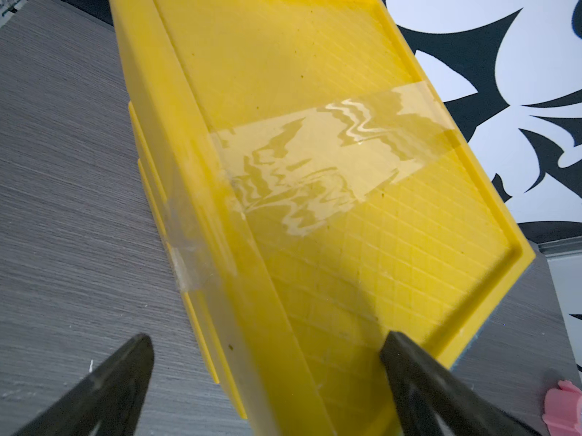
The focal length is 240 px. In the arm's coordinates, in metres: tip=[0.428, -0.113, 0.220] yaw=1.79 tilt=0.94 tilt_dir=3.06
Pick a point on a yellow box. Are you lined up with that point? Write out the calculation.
Yellow box: pixel (338, 229)
Where the gripper would land if lowered vertically: (263, 348)
Error right in the image ≈ 0.026 m
Error up in the image ≈ 0.042 m
Image right, in the arm's axes = (cos(yaw), sin(yaw)) = (cos(1.79), sin(1.79)) = (-0.217, 0.976)
Image up, in the arm's axes = (-sin(yaw), cos(yaw)) = (-0.976, -0.217)
Move = error right * image right + error up * image up = 0.026 * (-0.217, 0.976) + 0.042 * (-0.976, -0.217) = (-0.047, 0.016) m
Goal = tip + move = (0.428, -0.113) + (-0.047, 0.016) = (0.381, -0.097) m
Distance to move = sqrt((-0.047)^2 + 0.016^2) = 0.050 m
Lined up (within 0.02 m)? 0.050 >= 0.02, so no
